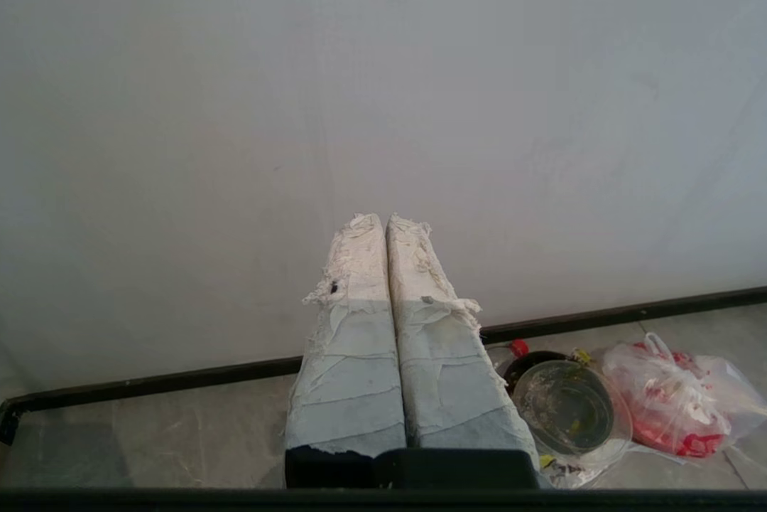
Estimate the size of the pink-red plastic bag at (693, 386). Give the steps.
True size ≈ 18.3 cm
Edges: (631, 415), (734, 367)
Apparent size = √((734 - 631)² + (415 - 367)²) = 114 px
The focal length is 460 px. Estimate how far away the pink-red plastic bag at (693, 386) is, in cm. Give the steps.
Depth = focal length · true size / apparent size = 460 · 18.3 / 114 = 73.8 cm
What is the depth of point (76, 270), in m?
0.633
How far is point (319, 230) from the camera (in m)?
0.631
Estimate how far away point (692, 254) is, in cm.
78.3
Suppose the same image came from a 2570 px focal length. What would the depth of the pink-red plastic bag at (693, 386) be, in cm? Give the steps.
Depth = focal length · true size / apparent size = 2570 · 18.3 / 114 = 412.6 cm
